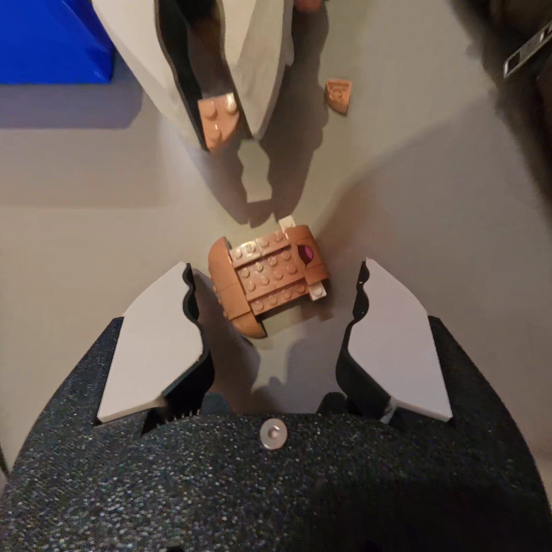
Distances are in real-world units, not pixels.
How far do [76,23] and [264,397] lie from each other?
22.5cm

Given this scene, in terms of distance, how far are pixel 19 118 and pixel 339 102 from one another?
0.222 metres

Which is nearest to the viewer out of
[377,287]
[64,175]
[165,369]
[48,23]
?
[165,369]

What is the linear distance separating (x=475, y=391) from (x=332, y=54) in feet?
0.678

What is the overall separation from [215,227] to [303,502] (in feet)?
0.449

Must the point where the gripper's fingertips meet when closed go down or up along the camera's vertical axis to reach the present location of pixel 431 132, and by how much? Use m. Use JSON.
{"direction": "up", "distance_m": 0.083}

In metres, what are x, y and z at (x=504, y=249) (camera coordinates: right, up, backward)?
(0.137, 0.016, -0.139)

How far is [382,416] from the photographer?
0.063 m

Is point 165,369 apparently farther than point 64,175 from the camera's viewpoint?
No

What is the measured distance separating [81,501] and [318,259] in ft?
0.370

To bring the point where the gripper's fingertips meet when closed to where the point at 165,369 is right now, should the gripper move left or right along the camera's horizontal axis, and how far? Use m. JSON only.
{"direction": "left", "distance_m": 0.031}

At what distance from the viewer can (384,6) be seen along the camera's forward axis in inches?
6.31

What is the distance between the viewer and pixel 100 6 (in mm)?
77

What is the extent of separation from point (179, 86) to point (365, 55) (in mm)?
148

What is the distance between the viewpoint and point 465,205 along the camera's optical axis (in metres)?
0.143

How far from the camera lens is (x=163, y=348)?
0.073m

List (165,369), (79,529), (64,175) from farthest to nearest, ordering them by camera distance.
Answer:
(64,175) > (165,369) > (79,529)

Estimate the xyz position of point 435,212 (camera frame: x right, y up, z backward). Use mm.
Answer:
(99, 40, -144)

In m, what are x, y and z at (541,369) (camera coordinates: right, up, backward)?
(0.150, -0.053, -0.131)

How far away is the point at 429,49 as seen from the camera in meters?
0.155

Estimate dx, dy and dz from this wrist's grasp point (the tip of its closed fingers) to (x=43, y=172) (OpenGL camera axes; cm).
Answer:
(-15.8, 6.1, -1.4)

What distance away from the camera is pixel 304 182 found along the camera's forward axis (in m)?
0.150

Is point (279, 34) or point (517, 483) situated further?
point (279, 34)

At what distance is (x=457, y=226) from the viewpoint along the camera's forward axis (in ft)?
0.466

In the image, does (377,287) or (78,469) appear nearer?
(78,469)

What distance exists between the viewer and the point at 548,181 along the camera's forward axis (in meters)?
0.142

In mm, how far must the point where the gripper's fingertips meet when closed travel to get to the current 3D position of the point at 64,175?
155
